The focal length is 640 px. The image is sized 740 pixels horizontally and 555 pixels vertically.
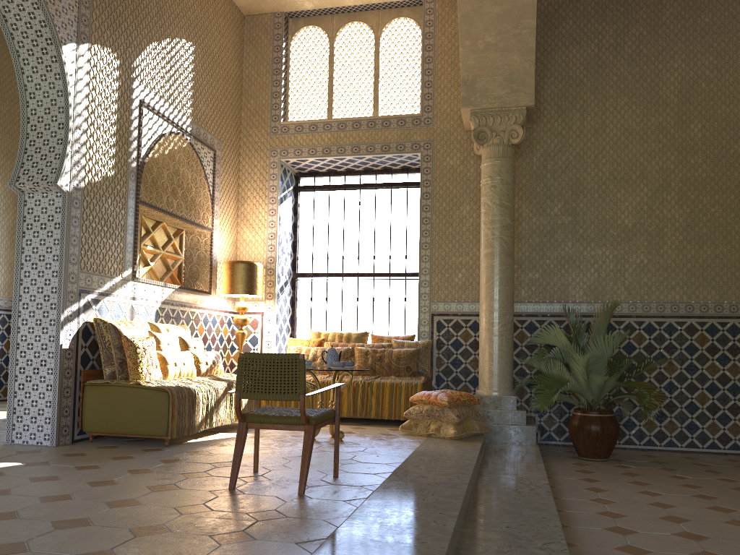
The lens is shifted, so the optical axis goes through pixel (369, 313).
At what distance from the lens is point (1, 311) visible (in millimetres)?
13401

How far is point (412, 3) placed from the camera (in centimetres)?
1244

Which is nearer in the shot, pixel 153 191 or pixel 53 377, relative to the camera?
pixel 53 377

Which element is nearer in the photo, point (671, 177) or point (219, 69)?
point (671, 177)

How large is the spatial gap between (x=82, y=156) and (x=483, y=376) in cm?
685

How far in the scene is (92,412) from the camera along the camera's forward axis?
8023 millimetres

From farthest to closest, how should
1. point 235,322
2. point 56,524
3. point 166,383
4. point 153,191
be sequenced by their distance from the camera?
1. point 235,322
2. point 153,191
3. point 166,383
4. point 56,524

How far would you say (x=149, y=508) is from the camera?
4902 millimetres

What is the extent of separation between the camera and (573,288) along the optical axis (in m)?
11.3

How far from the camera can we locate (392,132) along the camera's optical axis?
1220 cm

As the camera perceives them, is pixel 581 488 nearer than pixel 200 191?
Yes

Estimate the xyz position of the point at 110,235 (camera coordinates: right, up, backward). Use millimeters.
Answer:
(-3552, 1057, -8748)

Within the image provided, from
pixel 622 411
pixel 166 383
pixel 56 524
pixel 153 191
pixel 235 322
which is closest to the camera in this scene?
pixel 56 524

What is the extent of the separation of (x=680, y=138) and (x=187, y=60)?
28.0 ft

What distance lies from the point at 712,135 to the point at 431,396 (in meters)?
6.73

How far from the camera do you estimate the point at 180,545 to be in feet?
13.1

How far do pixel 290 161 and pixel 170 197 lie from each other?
320 centimetres

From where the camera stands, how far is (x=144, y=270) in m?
10.0

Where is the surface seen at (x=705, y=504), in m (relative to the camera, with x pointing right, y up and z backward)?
(3.68, -2.10, -7.01)

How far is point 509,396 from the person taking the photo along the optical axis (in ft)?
34.4

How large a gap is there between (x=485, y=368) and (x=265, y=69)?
7399 mm

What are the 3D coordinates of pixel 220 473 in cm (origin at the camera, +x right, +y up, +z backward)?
(-147, -158, -630)

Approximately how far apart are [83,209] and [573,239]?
313 inches
